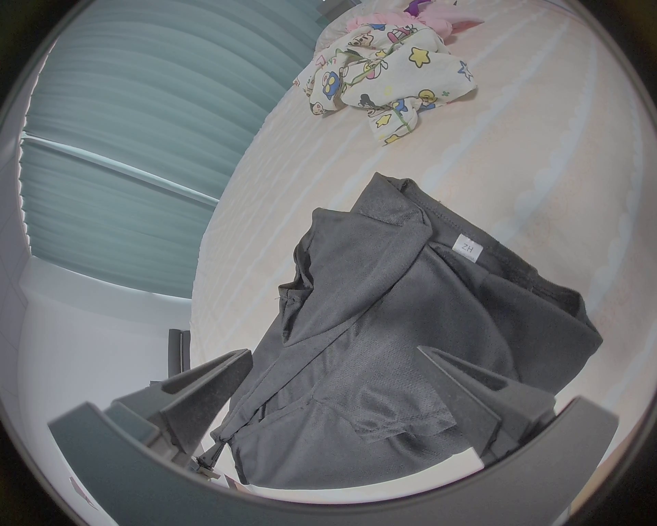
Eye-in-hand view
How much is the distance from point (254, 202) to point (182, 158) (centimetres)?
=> Looks like 125.8 centimetres.
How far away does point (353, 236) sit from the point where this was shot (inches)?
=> About 6.6 inches.
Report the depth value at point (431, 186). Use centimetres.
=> Maybe 13.6 centimetres.
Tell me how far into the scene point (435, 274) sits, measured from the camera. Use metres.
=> Around 0.110 metres.
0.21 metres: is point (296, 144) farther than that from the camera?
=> yes
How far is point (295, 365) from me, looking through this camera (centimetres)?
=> Somewhere near 18.1 centimetres.
